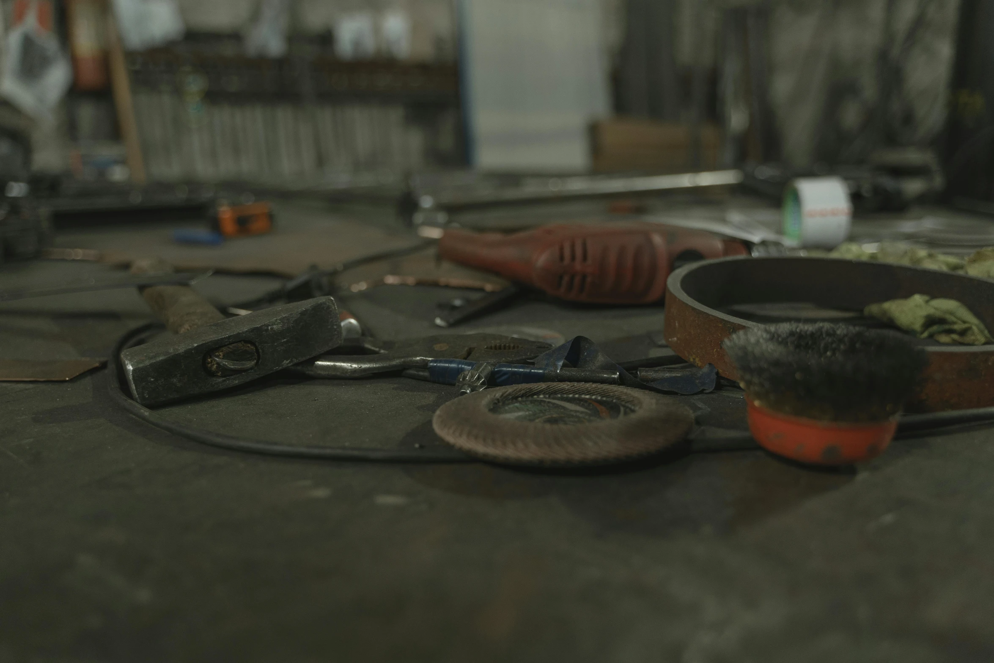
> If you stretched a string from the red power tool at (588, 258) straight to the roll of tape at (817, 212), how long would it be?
My estimate is 31.8 centimetres.
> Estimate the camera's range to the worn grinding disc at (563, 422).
Approximately 39.6 centimetres.
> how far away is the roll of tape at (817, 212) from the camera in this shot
81.1 centimetres, roughly.
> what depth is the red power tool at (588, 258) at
62.8 centimetres, roughly.
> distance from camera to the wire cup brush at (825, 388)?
I'd say 35.0 centimetres.
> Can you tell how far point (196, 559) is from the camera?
Point (196, 559) sits about 32.7 centimetres away.
